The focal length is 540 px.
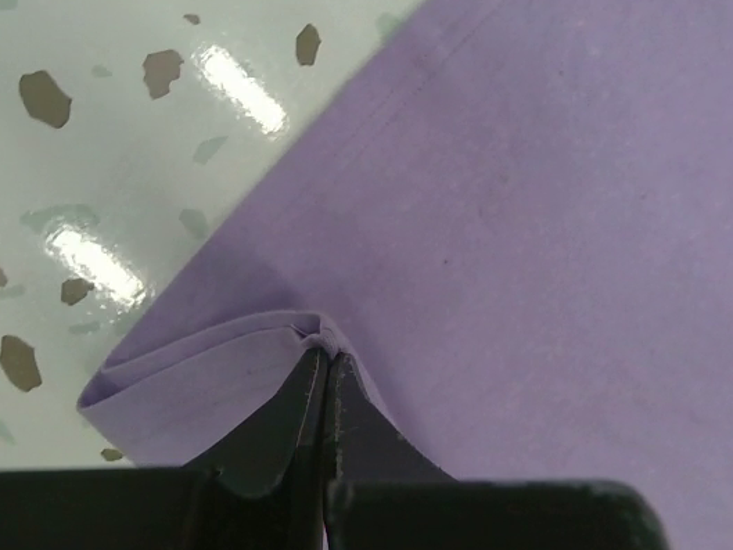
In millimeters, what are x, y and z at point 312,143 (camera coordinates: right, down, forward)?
(-19, -47, 192)

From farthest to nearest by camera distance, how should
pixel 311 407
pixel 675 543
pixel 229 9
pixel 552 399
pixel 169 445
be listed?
pixel 675 543, pixel 552 399, pixel 169 445, pixel 229 9, pixel 311 407

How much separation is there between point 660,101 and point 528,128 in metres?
0.06

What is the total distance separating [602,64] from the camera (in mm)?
203

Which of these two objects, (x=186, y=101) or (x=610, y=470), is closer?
(x=186, y=101)

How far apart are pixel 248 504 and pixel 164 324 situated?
16.4cm

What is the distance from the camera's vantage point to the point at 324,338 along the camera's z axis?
0.20 m

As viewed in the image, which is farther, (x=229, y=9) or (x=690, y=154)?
(x=690, y=154)

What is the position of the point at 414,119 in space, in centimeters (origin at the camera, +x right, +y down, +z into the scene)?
(1.7, -5.6, 19.6)

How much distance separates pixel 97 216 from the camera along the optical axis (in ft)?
0.60

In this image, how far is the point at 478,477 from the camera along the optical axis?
0.22 meters

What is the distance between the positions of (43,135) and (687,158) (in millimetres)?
239

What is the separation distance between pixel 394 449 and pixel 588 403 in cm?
17.0

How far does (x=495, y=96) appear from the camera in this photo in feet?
0.65

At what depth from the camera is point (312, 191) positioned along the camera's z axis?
19.4cm

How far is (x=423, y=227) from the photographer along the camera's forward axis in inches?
7.97

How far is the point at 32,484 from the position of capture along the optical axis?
3.3 centimetres

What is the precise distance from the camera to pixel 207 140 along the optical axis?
0.19 metres

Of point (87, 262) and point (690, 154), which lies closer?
point (87, 262)

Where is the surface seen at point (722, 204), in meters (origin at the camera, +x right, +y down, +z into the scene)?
(0.145, -0.029, 0.220)

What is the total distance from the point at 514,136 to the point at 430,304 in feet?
0.23

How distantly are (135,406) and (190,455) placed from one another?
0.092 feet

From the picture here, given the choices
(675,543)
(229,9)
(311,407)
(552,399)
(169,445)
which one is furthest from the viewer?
(675,543)
